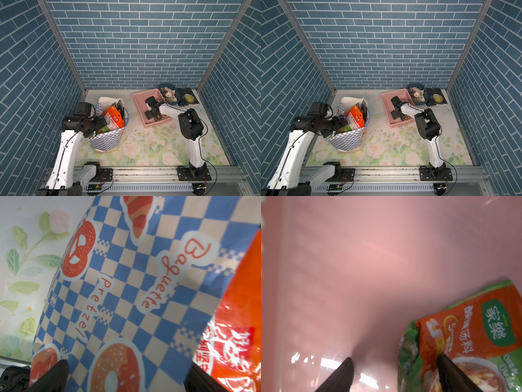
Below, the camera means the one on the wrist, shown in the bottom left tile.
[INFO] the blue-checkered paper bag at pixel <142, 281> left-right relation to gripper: Right.
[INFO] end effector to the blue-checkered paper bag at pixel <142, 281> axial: 0.9cm.
